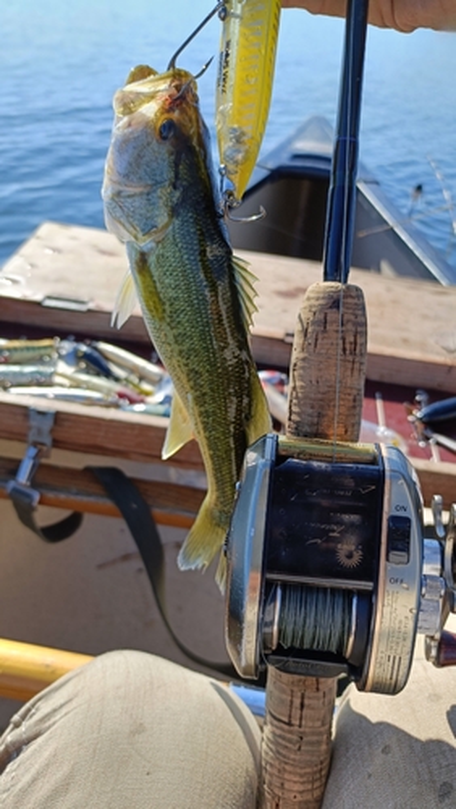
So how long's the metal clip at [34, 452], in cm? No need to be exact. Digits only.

7

